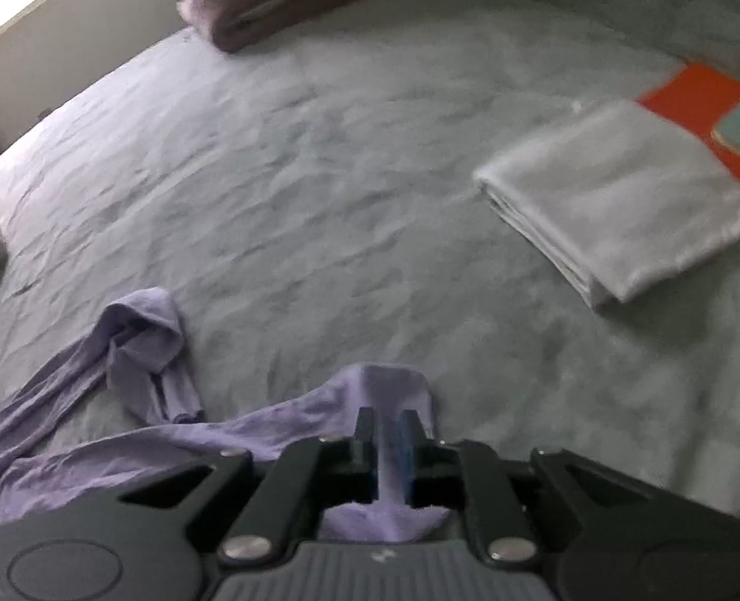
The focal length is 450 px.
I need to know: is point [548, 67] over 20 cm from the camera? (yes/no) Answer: yes
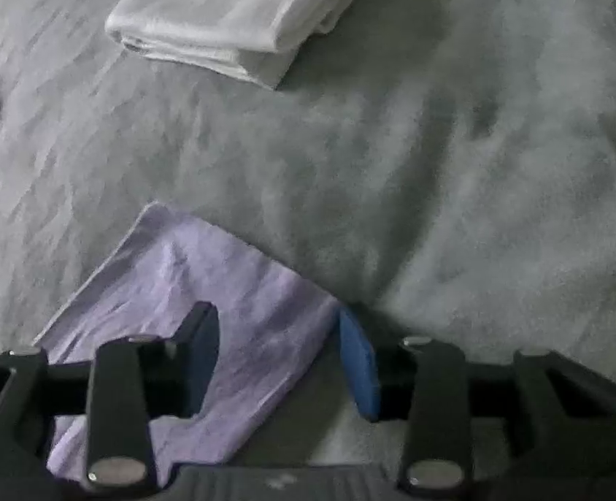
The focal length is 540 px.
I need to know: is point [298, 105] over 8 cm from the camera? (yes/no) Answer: yes
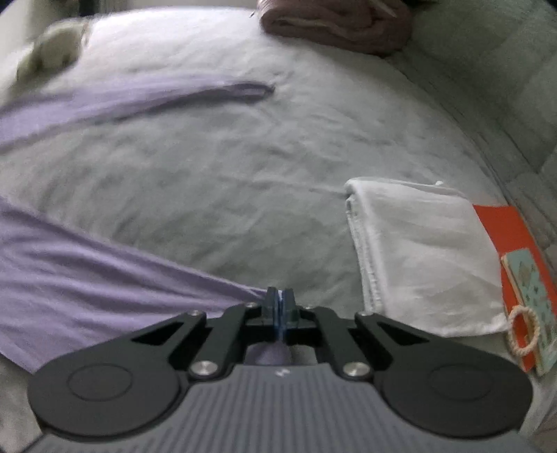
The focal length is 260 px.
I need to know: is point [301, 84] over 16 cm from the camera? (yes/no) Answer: yes
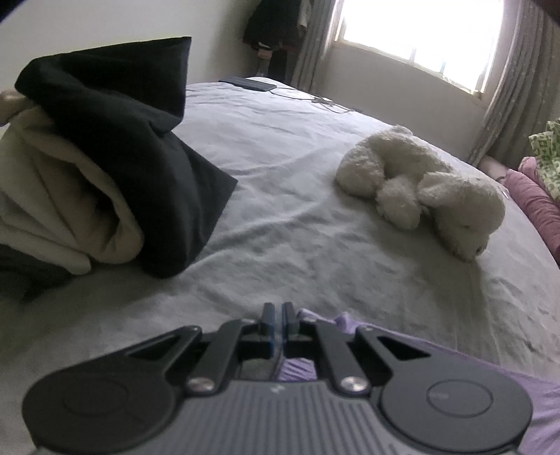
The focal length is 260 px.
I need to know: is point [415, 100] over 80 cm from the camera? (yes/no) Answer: yes
